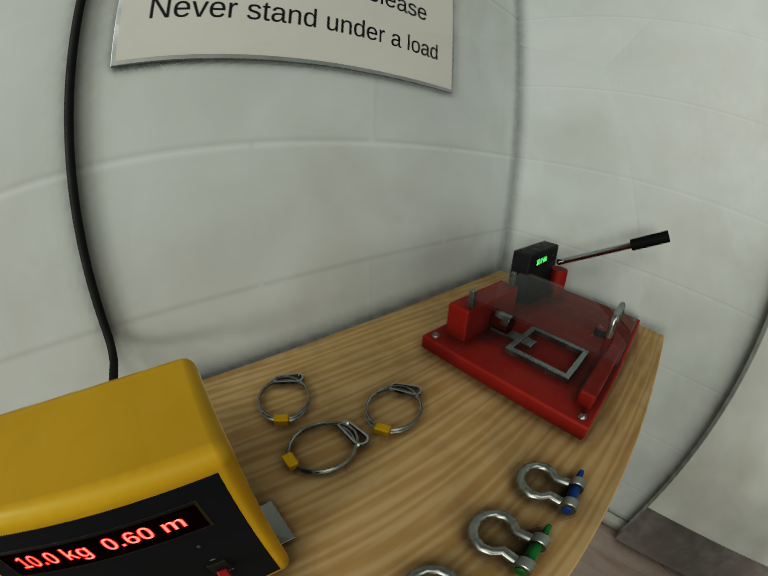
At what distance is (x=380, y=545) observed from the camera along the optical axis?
27.9 centimetres

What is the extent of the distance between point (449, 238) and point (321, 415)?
59.1cm

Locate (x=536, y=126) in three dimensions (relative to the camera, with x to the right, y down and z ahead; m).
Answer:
(0.486, -0.514, 0.873)

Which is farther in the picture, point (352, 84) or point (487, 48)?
point (487, 48)

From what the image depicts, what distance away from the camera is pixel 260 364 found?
572mm

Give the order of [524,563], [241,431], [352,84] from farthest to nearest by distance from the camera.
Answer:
[352,84]
[241,431]
[524,563]

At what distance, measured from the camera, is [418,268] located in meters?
0.829

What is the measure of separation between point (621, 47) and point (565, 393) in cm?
93.9

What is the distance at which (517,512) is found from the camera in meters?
0.309

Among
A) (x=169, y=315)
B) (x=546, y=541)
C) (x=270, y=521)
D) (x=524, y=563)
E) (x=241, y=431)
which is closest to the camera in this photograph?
(x=524, y=563)

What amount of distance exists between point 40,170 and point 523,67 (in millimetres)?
1233

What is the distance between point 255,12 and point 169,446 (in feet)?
1.897

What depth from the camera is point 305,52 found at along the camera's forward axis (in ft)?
1.456

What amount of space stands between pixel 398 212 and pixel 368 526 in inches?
24.02

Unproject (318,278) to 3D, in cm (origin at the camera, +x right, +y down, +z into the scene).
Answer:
(-13.0, -1.9, 64.1)

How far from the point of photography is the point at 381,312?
79.4 centimetres

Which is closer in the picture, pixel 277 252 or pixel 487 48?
pixel 277 252

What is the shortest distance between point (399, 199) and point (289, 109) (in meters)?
0.319

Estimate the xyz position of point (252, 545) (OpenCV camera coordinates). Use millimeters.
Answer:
(-108, 211, 193)

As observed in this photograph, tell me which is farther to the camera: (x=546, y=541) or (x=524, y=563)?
(x=546, y=541)

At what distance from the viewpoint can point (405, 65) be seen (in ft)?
1.893

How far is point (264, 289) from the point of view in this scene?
1.869ft

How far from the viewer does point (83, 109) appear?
0.871ft
